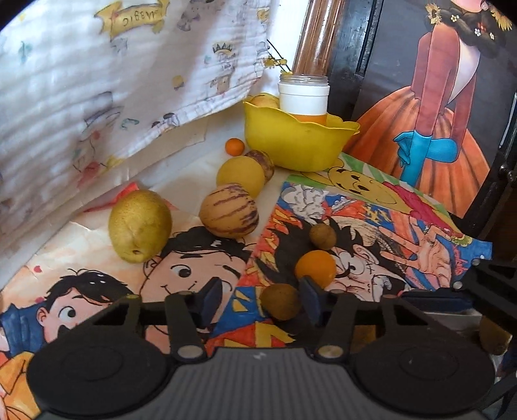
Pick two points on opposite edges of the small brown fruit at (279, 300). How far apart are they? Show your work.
True span ≈ 2.8 cm
Edge pixels: (275, 283), (285, 321)
Span in the image = √((285 - 275)² + (321 - 283)²) = 39 px
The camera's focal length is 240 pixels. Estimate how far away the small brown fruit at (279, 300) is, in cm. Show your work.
Depth = focal length × true span / span in the image = 240 × 2.8 / 39 = 17.2 cm
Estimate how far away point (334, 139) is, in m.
0.331
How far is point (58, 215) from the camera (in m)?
0.140
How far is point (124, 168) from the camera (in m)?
0.201
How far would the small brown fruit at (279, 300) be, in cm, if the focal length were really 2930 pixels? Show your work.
Depth = focal length × true span / span in the image = 2930 × 2.8 / 39 = 210.4 cm
